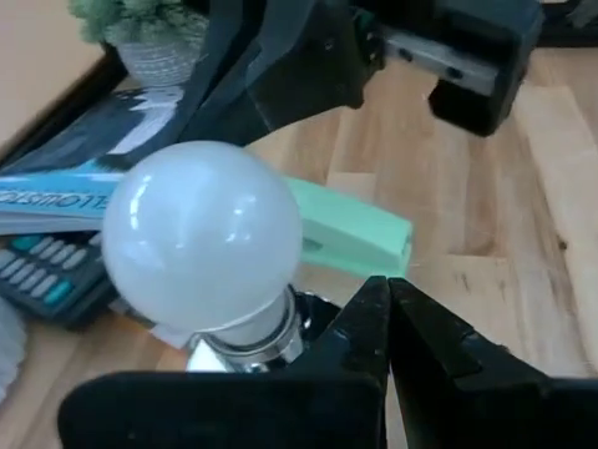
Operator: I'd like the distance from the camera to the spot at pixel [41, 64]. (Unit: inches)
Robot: approximately 22.3 in
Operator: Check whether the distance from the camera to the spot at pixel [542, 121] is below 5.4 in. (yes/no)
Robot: no
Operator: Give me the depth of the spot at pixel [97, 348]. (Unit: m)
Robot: approximately 0.252 m
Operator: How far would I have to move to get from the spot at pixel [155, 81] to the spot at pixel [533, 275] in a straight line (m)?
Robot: approximately 0.397 m
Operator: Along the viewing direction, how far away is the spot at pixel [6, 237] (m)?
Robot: approximately 0.328 m
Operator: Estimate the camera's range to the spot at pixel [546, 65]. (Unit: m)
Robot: approximately 0.395 m
